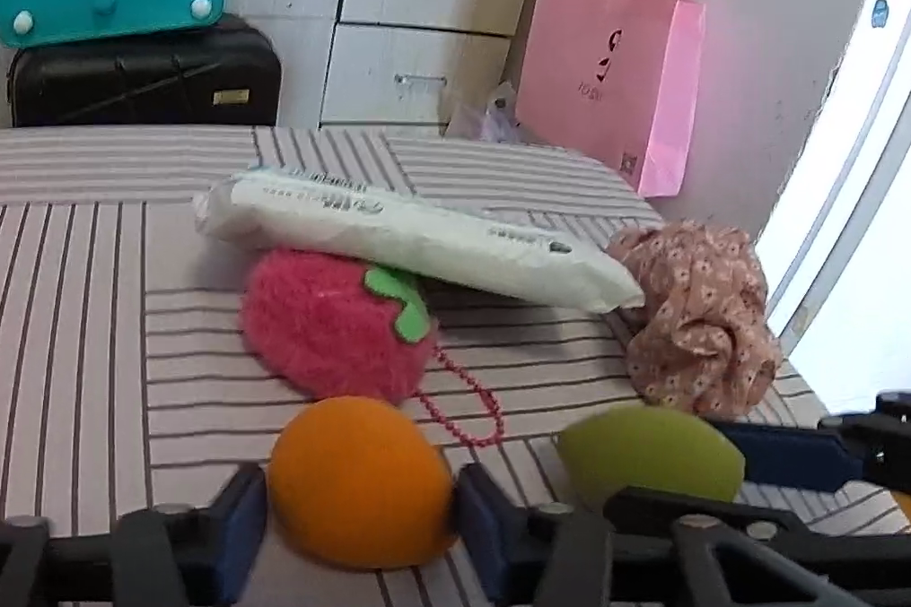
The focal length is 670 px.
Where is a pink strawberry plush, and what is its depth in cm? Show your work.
Location: (334, 327)
Opposite edges: (240, 311), (434, 349)
Apparent size = √((434 − 240)² + (349 − 311)²) = 198 px
Actual size ≈ 5.7 cm
Distance from the camera = focal length × actual size ÷ apparent size = 670 × 5.7 ÷ 198 = 19.3 cm
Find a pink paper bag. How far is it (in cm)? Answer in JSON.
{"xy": [611, 75], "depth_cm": 77.2}
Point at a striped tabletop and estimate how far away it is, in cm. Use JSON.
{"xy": [38, 308], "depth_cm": 20.4}
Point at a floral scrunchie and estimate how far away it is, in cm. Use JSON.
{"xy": [696, 327], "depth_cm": 19.6}
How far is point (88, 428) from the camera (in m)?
0.173
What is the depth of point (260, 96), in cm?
80.0
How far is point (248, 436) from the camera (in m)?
0.183
